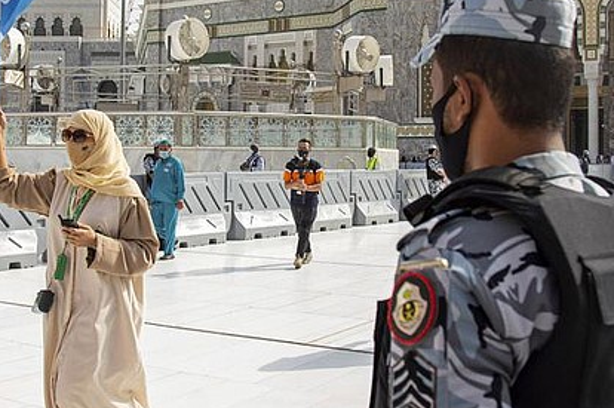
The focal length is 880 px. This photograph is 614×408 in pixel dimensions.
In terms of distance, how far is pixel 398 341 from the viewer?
120cm

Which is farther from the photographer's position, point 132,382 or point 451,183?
point 132,382

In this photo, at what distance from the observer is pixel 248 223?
1415cm

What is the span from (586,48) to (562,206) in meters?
28.2

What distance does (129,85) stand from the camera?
90.0ft

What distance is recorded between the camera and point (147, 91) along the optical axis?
1147 inches

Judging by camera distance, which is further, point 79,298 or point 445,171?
point 79,298

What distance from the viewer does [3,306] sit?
7.93m

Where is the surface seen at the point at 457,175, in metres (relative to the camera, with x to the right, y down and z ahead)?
(0.24, -0.05, 1.43)

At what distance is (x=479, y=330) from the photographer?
118 cm

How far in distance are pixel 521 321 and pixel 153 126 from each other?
18217mm

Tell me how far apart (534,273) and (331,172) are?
602 inches

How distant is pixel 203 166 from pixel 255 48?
72.4ft

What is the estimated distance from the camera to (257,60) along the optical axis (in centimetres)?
3999

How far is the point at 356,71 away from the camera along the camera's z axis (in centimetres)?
2251

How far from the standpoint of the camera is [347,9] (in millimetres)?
35723

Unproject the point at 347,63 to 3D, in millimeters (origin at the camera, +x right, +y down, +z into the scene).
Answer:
(1046, -3613, 22462)

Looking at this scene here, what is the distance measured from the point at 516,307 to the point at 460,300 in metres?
0.08

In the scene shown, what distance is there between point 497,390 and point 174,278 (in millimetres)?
8732

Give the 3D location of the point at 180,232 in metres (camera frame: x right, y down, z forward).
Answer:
(-1.84, 0.41, 12.73)

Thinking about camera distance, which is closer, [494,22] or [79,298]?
[494,22]

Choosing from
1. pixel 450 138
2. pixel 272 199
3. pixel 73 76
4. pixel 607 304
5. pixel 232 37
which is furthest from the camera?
pixel 232 37

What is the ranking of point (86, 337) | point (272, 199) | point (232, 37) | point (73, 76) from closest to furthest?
point (86, 337)
point (272, 199)
point (73, 76)
point (232, 37)
